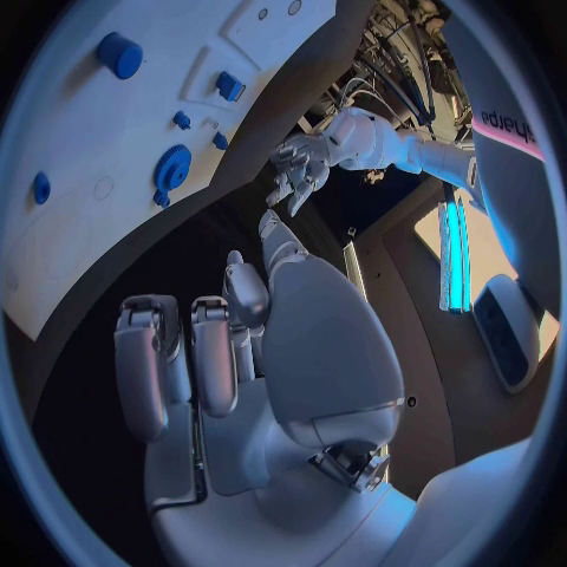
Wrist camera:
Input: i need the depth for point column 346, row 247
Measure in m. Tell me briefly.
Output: Approximately 2.82 m.
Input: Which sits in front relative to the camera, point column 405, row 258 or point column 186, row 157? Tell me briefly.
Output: Point column 186, row 157.
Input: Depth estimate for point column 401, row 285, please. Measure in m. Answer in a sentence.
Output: It's 1.60 m away.
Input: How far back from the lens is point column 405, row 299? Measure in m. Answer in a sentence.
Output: It's 1.46 m away.
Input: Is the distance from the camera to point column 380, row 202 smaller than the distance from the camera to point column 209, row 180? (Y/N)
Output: N
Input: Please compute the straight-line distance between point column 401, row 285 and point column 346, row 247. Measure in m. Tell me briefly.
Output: approx 1.35 m
